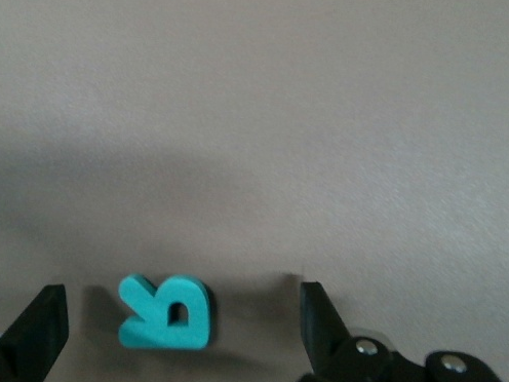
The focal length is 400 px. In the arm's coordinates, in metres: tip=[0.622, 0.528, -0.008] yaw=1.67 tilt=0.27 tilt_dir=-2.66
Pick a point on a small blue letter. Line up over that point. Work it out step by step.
Small blue letter: at (154, 328)
Spot straight below the gripper: (184, 289)
Offset right in the picture ≈ -0.009 m
Offset up in the picture ≈ -0.011 m
Picture right, in the arm's axes = (cos(yaw), sin(yaw)) = (cos(1.67), sin(1.67)) = (-0.099, 0.995)
Picture up, in the arm's axes = (-sin(yaw), cos(yaw)) = (-0.995, -0.099)
Move = offset right × picture right + offset up × picture up = -0.009 × (-0.099, 0.995) + (-0.011) × (-0.995, -0.099) = (0.012, -0.008) m
Target = tip + move = (0.622, 0.528) + (0.012, -0.008) = (0.634, 0.520) m
Length of the move = √(0.012² + (-0.008)²) = 0.014 m
Lined up before the move (within 0.02 m)? 0.014 < 0.02, so yes
